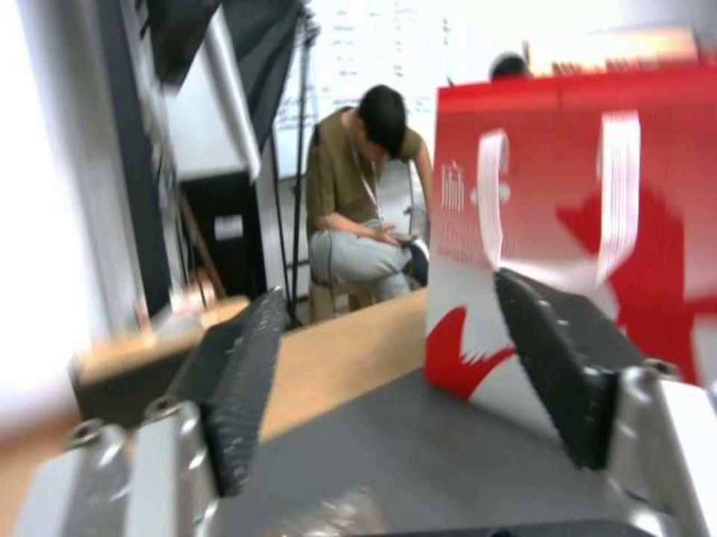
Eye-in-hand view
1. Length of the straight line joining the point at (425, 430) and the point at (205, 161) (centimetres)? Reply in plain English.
From the point at (425, 430) to the point at (205, 161) it is 228.5 centimetres.
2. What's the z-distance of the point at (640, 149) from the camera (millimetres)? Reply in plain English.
The point at (640, 149) sits 285 millimetres from the camera.
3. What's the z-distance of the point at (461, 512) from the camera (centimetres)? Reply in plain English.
The z-distance from the camera to the point at (461, 512) is 33.0 centimetres.
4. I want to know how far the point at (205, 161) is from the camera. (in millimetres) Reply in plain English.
The z-distance from the camera to the point at (205, 161) is 2333 millimetres.
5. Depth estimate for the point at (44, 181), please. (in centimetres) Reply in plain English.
The camera is separated from the point at (44, 181) by 48.0 centimetres.
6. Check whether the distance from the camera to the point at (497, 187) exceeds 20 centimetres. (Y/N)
Y
